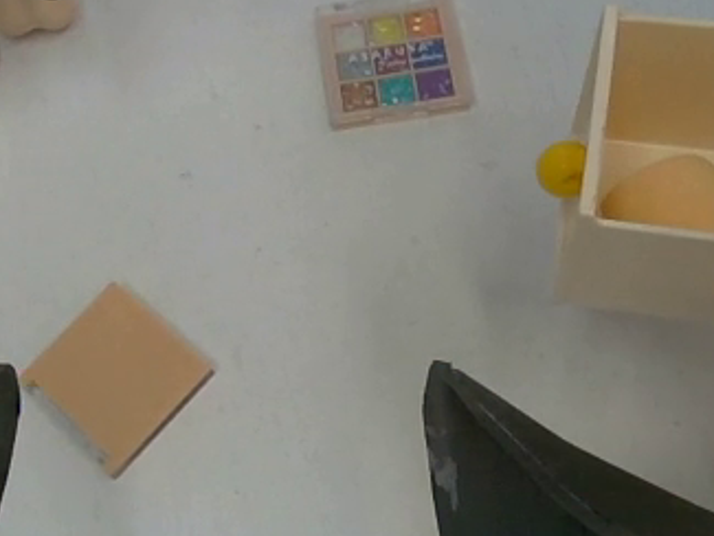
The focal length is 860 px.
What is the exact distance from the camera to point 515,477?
102 millimetres

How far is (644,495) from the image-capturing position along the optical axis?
95mm

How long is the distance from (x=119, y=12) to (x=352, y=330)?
234 millimetres

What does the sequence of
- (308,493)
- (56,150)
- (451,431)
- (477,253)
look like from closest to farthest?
(451,431) → (308,493) → (477,253) → (56,150)

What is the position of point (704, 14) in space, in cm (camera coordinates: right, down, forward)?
(17.4, -12.8, 46.0)

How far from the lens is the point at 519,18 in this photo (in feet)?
1.524

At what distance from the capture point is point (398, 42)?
17.88 inches

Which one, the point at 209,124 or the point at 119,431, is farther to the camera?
the point at 209,124

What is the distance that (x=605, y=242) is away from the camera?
0.263m

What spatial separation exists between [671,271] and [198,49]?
0.294m

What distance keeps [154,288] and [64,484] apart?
4.02 inches

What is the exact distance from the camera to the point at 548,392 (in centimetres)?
38.8

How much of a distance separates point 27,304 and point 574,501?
374mm

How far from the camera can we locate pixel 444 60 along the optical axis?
44.9cm

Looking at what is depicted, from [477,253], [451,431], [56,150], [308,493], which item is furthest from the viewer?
[56,150]

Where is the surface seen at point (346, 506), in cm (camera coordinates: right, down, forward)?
(-0.5, 10.3, 37.2)

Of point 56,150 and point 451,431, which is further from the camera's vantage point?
point 56,150

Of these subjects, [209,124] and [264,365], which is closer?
[264,365]

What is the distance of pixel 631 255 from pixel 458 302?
0.145 meters

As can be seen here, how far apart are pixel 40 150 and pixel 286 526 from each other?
0.238 m

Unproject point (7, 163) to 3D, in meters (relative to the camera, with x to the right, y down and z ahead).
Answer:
(-0.188, -0.057, 0.447)

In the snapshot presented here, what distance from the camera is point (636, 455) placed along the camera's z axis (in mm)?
376

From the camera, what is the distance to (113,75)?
18.31 inches
